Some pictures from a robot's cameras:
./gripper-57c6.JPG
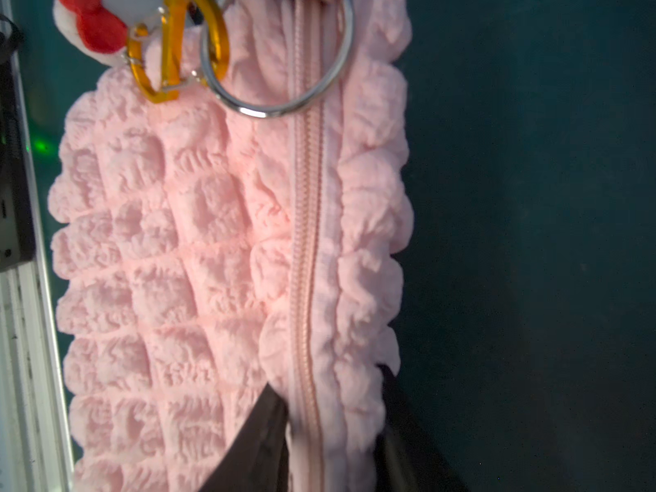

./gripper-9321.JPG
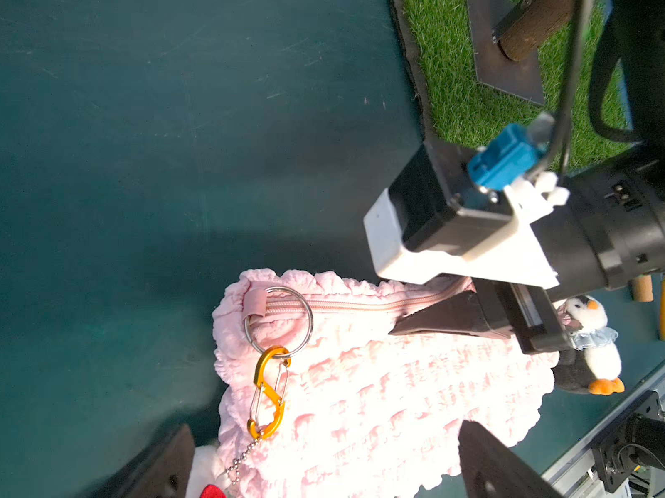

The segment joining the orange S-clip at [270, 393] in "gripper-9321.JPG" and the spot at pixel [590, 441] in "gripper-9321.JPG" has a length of 48 centimetres.
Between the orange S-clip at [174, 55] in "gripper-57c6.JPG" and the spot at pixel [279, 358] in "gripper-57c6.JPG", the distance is 9 centimetres.
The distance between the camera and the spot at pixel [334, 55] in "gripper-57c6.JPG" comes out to 7 centimetres.
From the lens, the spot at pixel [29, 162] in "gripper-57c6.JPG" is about 22 centimetres away.
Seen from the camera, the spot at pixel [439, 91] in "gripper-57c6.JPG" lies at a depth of 12 centimetres.
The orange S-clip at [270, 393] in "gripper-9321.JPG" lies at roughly 15 centimetres from the camera.
